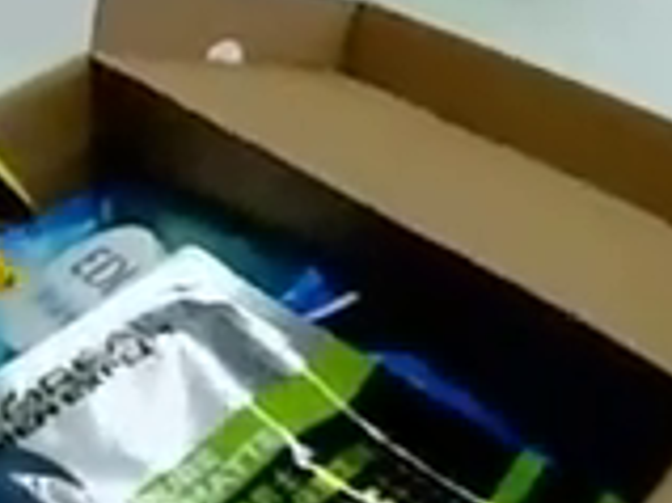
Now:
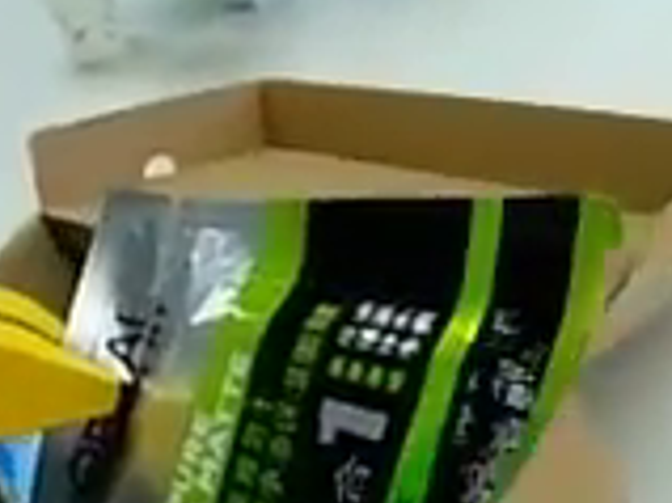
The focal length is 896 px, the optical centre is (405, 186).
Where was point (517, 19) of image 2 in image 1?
[623, 36]
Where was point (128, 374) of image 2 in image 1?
moved
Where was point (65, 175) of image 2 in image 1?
[126, 24]
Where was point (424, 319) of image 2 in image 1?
moved
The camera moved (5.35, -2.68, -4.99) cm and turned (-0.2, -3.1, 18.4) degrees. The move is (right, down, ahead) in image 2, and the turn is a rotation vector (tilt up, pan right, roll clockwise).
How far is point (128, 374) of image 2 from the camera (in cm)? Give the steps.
Same point in image 1: it moved, so can't triangulate
Depth: about 20.6 cm
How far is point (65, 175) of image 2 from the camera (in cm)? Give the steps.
Same point in image 1: (126, 24)
Lens distortion: too large to triangulate
Depth: about 42.5 cm
